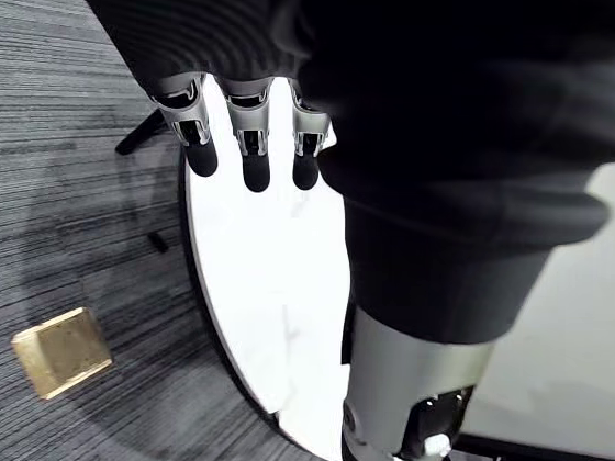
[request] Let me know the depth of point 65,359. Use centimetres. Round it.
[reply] 53 centimetres
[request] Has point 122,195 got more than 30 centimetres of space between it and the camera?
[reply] Yes
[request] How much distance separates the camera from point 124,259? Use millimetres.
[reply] 622 millimetres
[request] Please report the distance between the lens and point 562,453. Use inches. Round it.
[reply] 33 inches
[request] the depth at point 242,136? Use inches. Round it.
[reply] 6 inches
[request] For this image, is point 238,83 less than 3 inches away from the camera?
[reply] No
